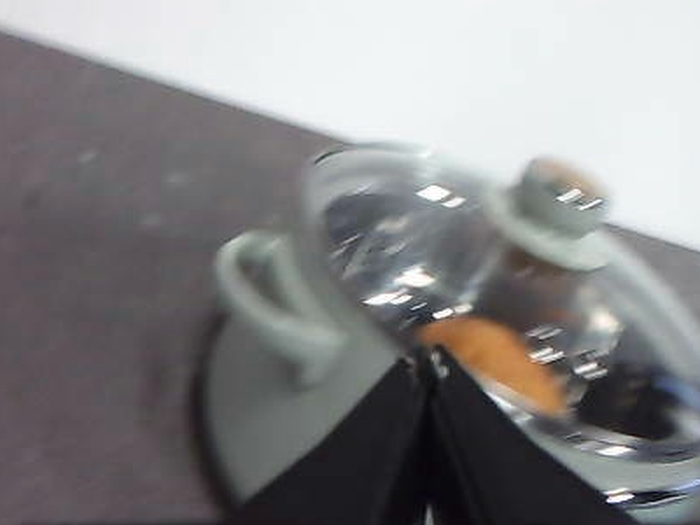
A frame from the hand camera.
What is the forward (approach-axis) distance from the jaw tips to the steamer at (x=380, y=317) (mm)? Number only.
161

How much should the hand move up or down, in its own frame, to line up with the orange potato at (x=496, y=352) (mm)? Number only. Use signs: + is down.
130

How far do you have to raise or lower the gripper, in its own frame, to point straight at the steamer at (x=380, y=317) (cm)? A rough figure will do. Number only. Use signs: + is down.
8

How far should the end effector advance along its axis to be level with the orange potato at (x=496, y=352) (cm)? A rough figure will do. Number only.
23

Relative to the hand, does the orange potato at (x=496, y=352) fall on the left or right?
right

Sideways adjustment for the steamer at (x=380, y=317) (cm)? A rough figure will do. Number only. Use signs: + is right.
-2

